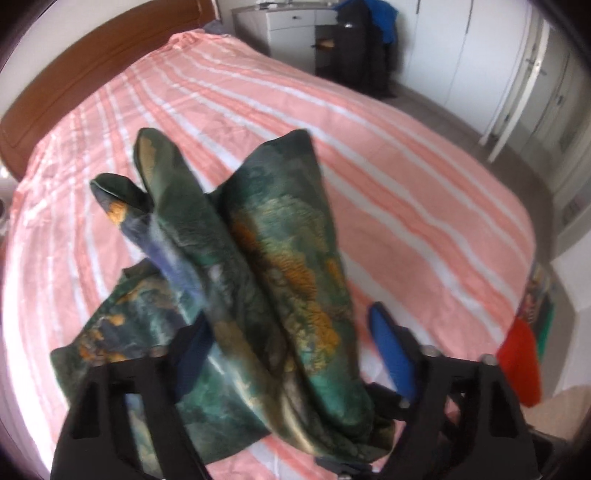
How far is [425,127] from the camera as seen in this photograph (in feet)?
1.680

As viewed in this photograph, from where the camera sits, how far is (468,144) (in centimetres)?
150.3

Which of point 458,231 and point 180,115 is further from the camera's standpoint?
point 180,115

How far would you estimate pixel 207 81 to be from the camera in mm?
798

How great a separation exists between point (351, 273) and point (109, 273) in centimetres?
46.7

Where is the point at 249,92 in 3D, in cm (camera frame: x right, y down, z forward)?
(-15.2, -53.9, 66.7)

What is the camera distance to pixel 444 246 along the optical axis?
13.32 inches

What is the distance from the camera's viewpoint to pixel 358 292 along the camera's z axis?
314 mm

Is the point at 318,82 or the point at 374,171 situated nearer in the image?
the point at 374,171

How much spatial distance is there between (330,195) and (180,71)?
1.279 metres

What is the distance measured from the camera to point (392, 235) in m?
0.360

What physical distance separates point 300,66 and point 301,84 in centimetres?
118.6

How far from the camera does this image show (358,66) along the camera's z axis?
4.304 ft

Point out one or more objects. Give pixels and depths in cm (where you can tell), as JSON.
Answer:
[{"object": "brown headboard", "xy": [74, 74]}, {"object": "white dresser", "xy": [291, 33]}, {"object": "pink striped bed", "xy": [406, 185], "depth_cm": 41.0}]

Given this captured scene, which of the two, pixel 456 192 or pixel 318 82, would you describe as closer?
pixel 456 192

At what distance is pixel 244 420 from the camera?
0.218 meters

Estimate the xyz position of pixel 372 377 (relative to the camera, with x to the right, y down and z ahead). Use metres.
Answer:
(0.106, 0.173, 0.257)

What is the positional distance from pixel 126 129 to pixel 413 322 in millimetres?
1111
